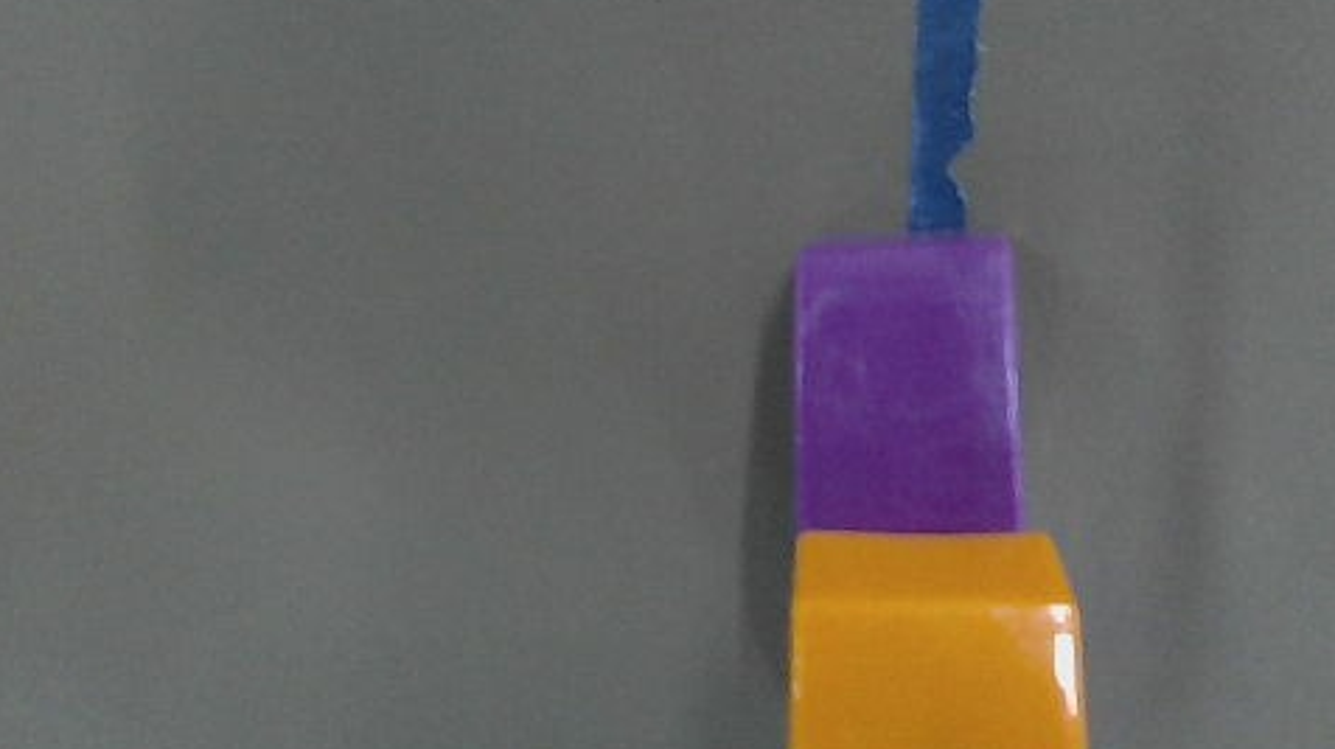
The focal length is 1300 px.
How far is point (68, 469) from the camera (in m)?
0.22
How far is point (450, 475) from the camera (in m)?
0.22
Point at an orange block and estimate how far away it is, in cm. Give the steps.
Position in the image: (938, 655)
Endpoints: (792, 727), (1083, 727)
Size in the image = 1083 - 792 = 291 px
Physical size ~ 3.1 cm
Depth = focal length * physical size / size in the image = 1300 * 3.1 / 291 = 13.8 cm
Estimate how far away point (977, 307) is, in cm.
18.4
